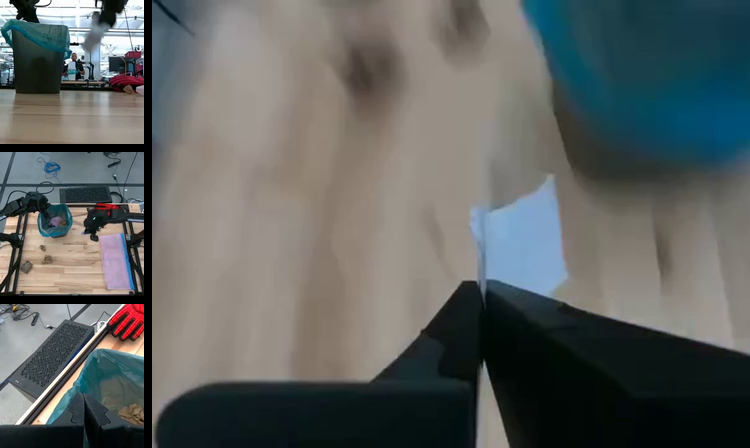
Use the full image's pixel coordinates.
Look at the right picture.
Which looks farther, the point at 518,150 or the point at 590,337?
the point at 518,150

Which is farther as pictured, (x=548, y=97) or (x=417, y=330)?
(x=548, y=97)

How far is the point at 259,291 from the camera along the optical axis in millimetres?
368

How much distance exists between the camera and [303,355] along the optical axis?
1.123 feet

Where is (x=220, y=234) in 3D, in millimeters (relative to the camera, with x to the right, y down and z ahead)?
(-233, 11, 397)

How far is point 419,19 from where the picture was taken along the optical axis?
1.469ft

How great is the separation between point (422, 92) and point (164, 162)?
0.985 feet

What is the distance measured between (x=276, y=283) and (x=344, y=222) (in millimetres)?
84

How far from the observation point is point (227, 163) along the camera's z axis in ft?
1.394

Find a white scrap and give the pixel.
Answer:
(524, 238)

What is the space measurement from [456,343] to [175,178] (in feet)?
1.559

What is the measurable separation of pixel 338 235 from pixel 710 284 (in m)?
0.313

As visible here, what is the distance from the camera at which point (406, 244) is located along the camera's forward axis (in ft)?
1.185

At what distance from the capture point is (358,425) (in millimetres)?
35

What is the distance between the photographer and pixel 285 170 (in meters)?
0.409

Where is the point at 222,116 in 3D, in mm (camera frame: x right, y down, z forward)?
(-261, -123, 449)

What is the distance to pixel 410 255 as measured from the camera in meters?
0.357

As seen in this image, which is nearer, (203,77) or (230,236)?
(230,236)
